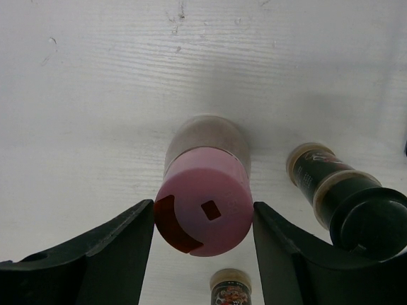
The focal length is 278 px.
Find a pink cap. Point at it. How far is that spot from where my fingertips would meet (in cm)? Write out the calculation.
Where the fingertips would meet: at (203, 205), depth ~ 14.9 cm
Pink cap: at (206, 205), depth ~ 12.4 cm
Forward = object depth - fingertip depth = 12.4 - 14.9 = -2.5 cm
Right of the fingertips ~ 0.2 cm
Down from the fingertips ~ -0.3 cm
Distance = sqrt(forward**2 + right**2 + down**2) = sqrt((-2.5)**2 + 0.2**2 + (-0.3)**2) = 2.5 cm
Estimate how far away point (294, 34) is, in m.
0.20
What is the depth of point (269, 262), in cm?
10.7
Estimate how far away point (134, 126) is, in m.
0.22
